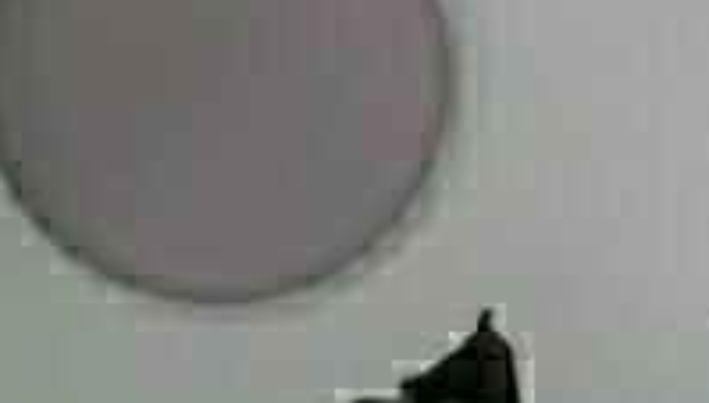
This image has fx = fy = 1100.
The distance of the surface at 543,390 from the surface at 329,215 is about 13.9 centimeters.
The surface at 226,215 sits 53.4 centimeters from the camera.
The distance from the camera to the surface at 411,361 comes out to 55.0 centimeters.
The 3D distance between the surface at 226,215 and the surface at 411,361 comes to 11.7 centimeters.
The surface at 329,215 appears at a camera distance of 53.4 centimeters.
